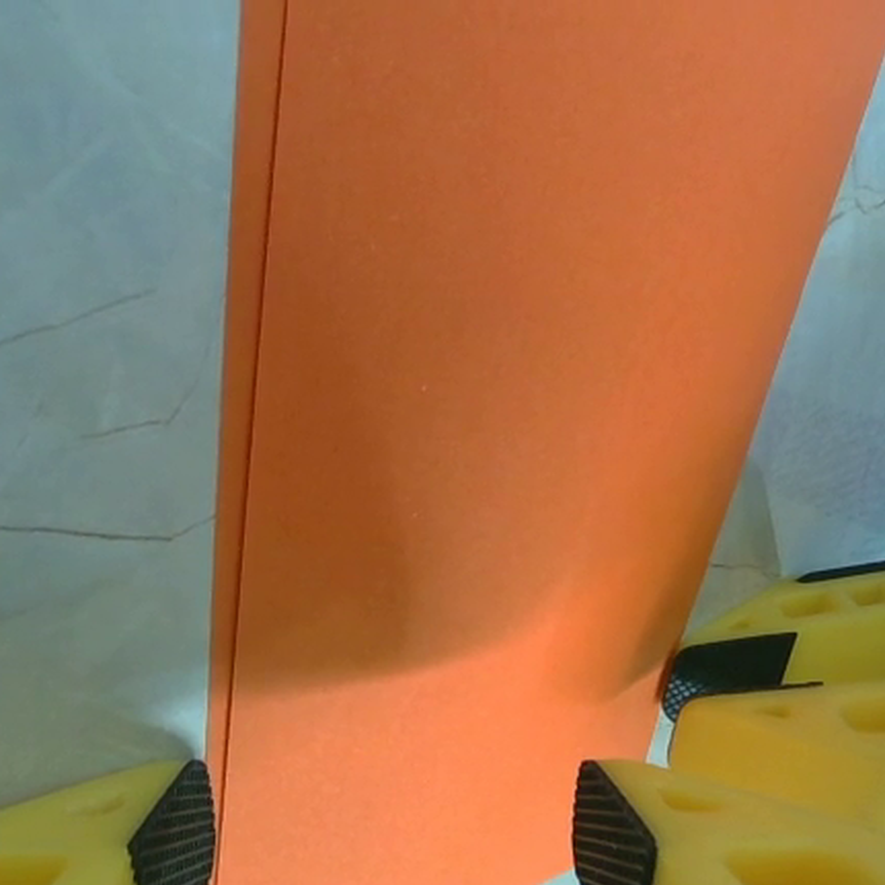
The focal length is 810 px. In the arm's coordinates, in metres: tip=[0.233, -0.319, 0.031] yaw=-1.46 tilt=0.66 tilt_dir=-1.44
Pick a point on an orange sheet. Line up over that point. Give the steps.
Orange sheet: at (526, 224)
Where the gripper would land: (324, 735)
Error right in the image ≈ 0.028 m
Error up in the image ≈ 0.060 m
Image right, in the arm's axes = (cos(yaw), sin(yaw)) = (cos(-1.46), sin(-1.46)) = (0.111, -0.994)
Image up, in the arm's axes = (-sin(yaw), cos(yaw)) = (0.994, 0.111)
Move = error right * image right + error up * image up = 0.028 * (0.111, -0.994) + 0.060 * (0.994, 0.111) = (0.063, -0.021) m
Goal = tip + move = (0.233, -0.319) + (0.063, -0.021) = (0.296, -0.340) m
Length of the move = sqrt(0.063^2 + (-0.021)^2) = 0.066 m
Lined up to begin with (within 0.02 m)? 0.066 >= 0.02, so no
